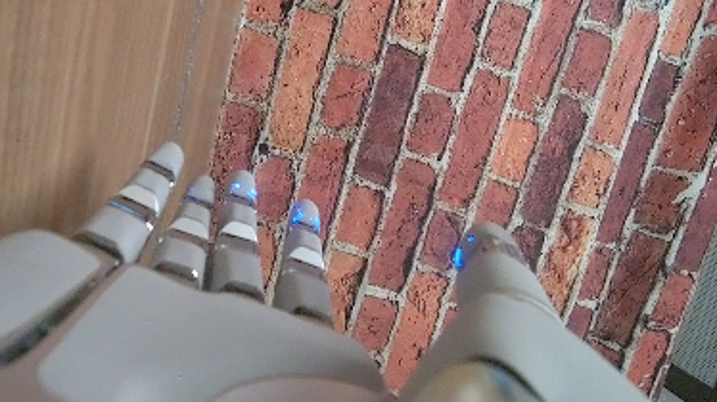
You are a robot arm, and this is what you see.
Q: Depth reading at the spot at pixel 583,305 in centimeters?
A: 80.5 centimetres.
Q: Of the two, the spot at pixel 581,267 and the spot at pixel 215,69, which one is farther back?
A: The spot at pixel 581,267.
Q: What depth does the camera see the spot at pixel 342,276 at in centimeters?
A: 69.2 centimetres.
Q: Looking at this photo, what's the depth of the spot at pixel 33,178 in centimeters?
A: 14.0 centimetres.
